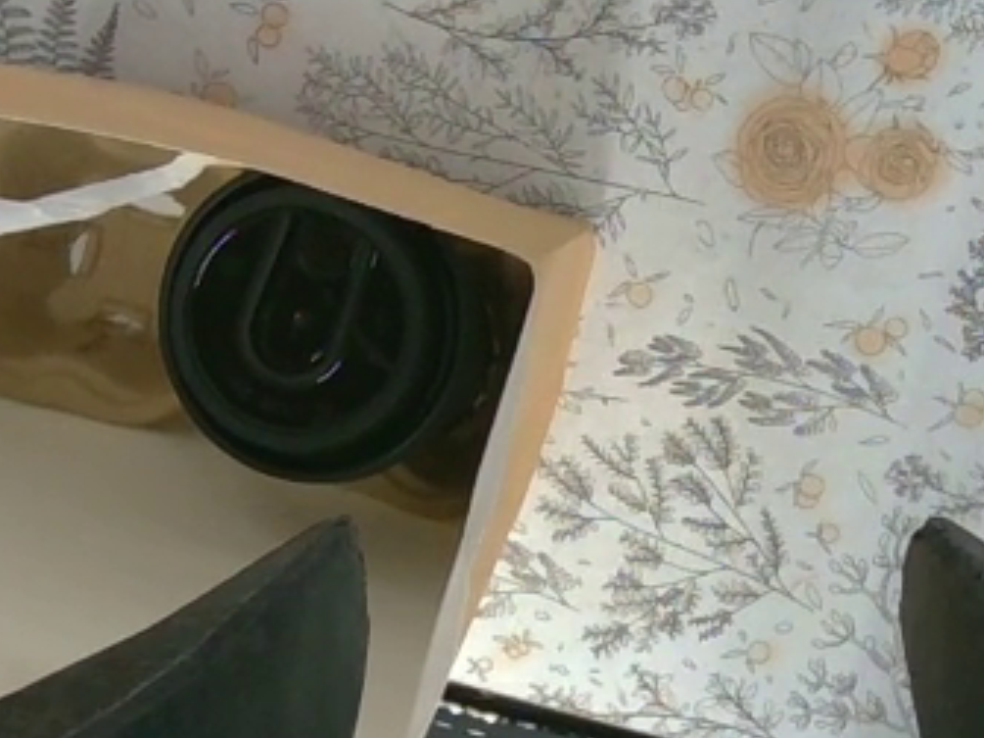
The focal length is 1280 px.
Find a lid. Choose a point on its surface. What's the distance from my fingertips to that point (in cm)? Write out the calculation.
Where the fingertips would meet: at (631, 544), depth ≈ 14.9 cm
Lid: at (318, 301), depth ≈ 34.3 cm
Forward = object depth − fingertip depth = 34.3 − 14.9 = 19.4 cm
Right of the fingertips ≈ -8.5 cm
Down from the fingertips ≈ -4.2 cm
Straight-line distance = √(forward² + right² + down²) = √(19.4² + (-8.5)² + (-4.2)²) = 21.6 cm
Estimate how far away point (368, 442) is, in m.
0.343
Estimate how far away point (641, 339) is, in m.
0.488
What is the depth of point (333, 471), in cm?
35.0
